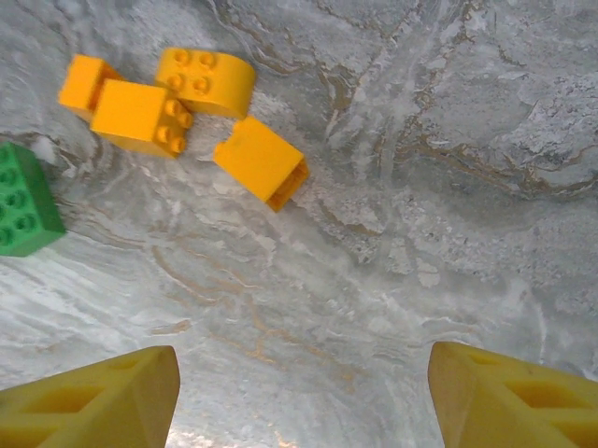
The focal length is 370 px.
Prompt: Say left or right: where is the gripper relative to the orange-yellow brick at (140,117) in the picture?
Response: Right.

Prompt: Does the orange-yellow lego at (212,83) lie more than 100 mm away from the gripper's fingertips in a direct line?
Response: Yes.

